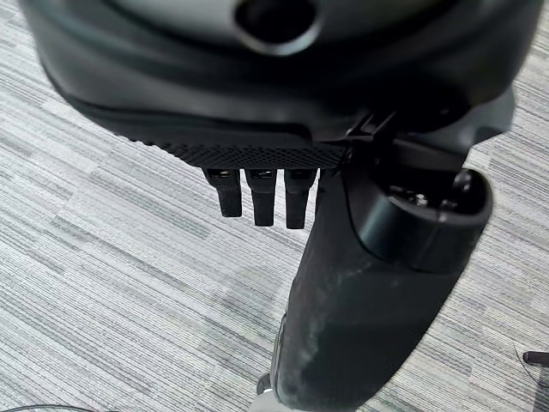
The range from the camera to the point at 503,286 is 22 inches.
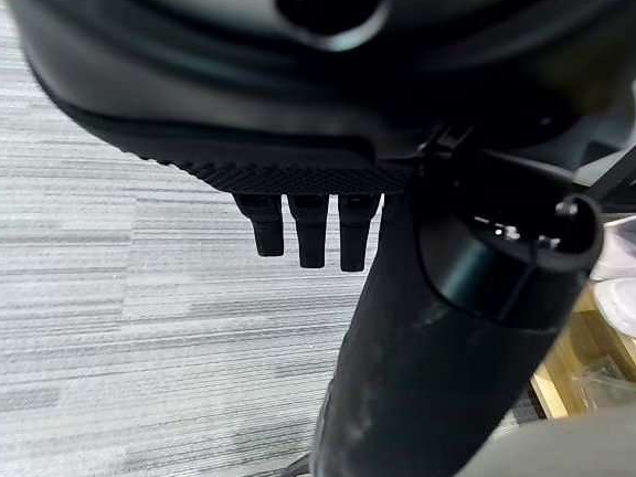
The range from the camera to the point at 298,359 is 23 inches.
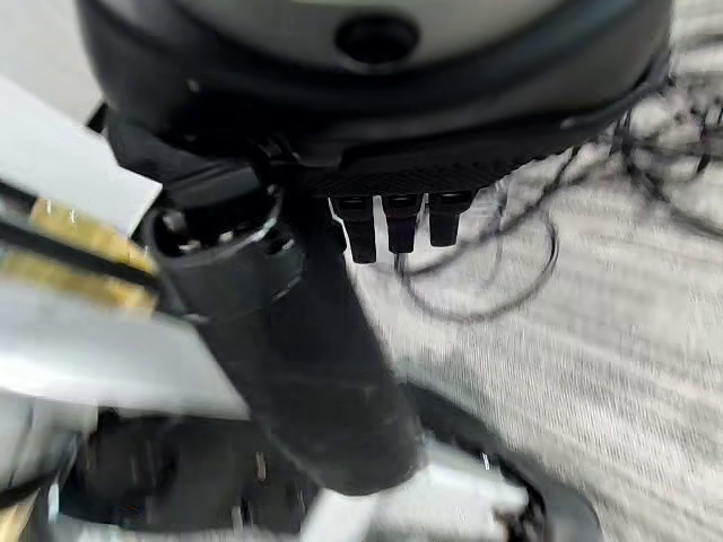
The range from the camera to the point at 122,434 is 4 inches.
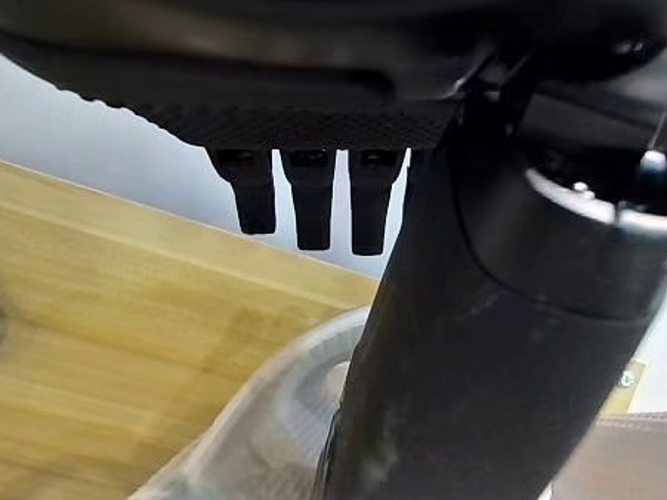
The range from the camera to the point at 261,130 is 3 inches.
